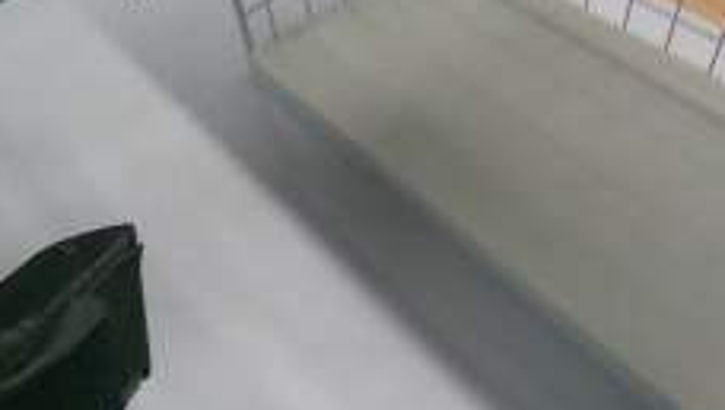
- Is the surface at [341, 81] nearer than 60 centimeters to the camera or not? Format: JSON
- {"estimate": true}
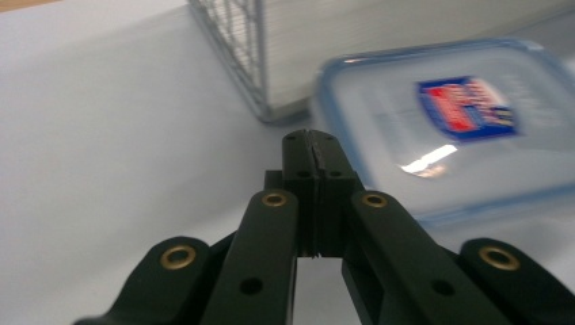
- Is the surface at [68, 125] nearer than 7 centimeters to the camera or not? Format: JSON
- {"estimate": false}
